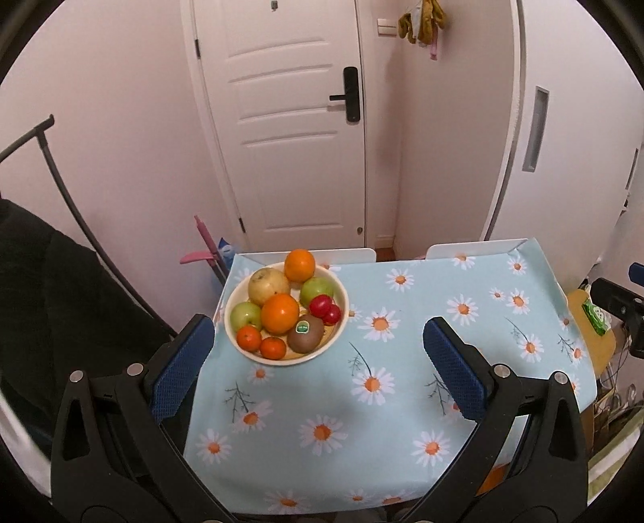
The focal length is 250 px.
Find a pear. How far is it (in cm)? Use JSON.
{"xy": [268, 284], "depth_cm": 36.4}
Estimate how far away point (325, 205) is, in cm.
133.0
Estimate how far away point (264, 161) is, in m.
1.199
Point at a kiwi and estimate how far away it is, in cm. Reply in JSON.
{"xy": [306, 338], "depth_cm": 31.1}
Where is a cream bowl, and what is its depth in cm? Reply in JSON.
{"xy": [342, 300], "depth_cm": 36.0}
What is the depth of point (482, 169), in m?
0.456
